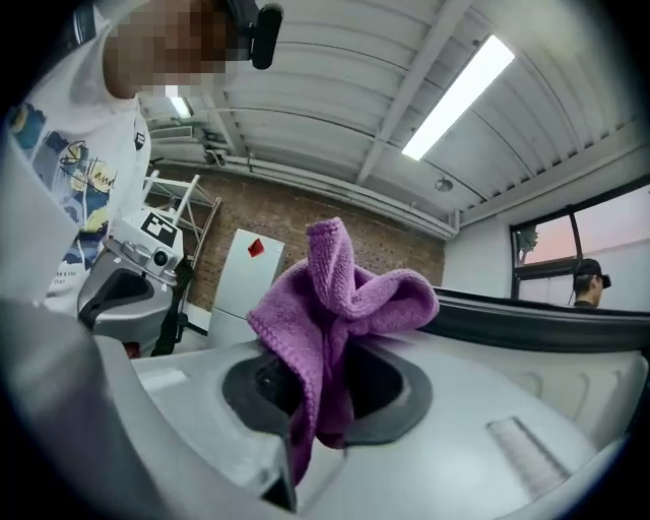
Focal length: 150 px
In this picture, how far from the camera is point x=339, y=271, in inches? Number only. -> 3
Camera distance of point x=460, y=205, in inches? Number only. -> 65
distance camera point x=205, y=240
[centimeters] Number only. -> 169
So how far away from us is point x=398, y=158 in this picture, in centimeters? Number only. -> 138
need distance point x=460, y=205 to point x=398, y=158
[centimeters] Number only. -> 114
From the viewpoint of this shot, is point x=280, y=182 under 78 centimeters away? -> no
